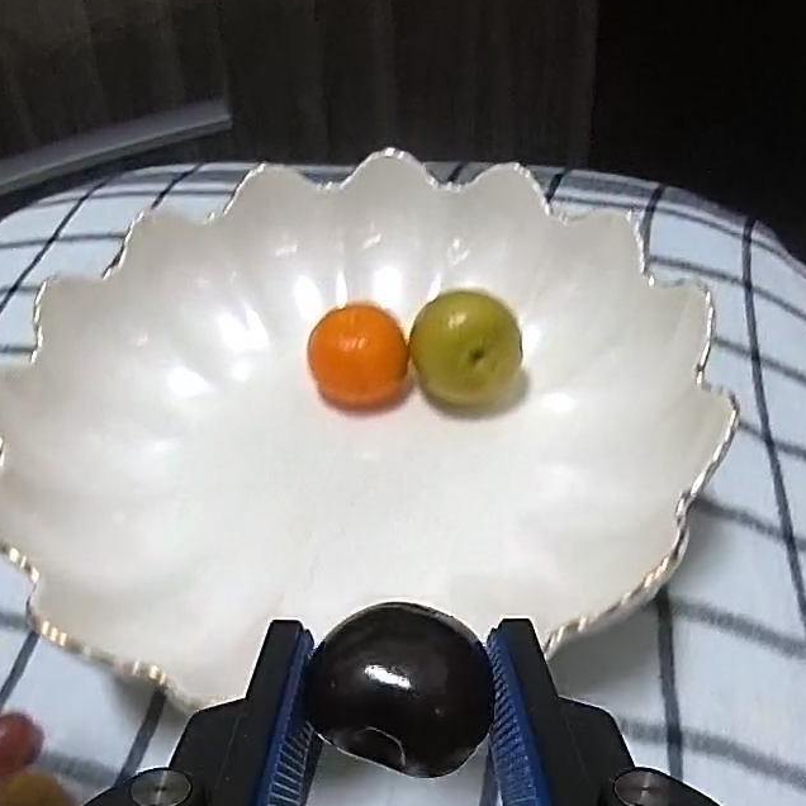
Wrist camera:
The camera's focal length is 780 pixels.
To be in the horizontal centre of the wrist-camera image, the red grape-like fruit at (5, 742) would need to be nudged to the right.
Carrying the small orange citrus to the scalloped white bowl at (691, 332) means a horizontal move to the right in the frame.
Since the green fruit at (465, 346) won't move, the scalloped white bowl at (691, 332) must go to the left in the image to meet it.
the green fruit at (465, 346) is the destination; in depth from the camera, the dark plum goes farther
